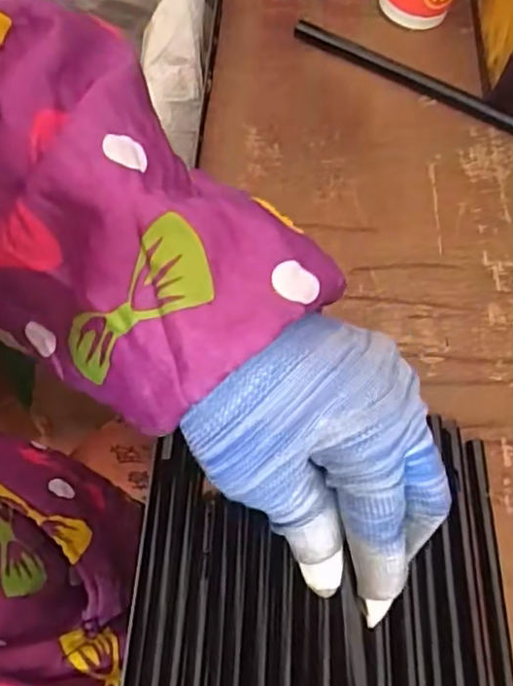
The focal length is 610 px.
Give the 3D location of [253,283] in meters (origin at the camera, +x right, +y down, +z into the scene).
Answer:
(-0.001, -0.019, 0.191)

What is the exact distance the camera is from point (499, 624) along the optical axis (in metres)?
0.285

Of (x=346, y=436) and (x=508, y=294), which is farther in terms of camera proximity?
(x=508, y=294)

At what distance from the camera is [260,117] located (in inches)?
15.85

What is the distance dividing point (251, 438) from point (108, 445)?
0.500 meters

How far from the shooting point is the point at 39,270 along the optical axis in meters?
0.218

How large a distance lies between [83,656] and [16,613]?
0.041 m

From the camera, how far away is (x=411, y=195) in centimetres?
38.6

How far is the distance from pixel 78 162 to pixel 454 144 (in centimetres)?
29.2

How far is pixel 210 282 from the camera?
0.616 feet

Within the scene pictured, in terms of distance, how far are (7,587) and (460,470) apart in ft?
0.784

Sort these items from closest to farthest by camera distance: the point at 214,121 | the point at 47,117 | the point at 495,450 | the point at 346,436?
the point at 346,436
the point at 47,117
the point at 495,450
the point at 214,121

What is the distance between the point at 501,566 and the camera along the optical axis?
29.5 centimetres

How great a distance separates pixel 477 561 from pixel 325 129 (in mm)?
277

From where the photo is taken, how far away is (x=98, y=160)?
0.195 m

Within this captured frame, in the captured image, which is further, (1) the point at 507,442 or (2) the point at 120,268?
(1) the point at 507,442

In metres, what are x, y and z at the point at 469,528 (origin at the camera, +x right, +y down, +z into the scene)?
(0.104, 0.090, 0.297)

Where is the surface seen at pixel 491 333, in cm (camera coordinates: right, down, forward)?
(13.6, -0.6, 34.7)

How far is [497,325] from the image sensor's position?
1.146ft

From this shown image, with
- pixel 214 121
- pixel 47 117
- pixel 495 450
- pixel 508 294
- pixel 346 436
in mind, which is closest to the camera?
pixel 346 436

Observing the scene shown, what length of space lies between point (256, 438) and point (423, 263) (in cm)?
21.9

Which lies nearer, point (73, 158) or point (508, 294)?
point (73, 158)

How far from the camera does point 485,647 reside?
28.1 cm
